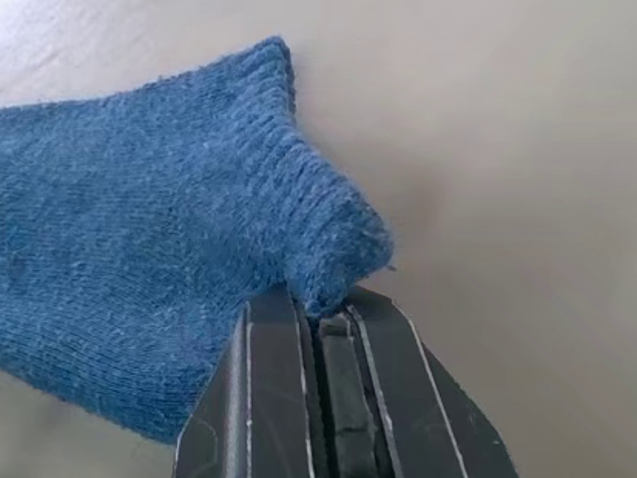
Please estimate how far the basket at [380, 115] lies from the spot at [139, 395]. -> I can't spot any basket.
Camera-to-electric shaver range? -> This image doesn't seem to have an electric shaver in it.
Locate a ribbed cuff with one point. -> [310, 242]
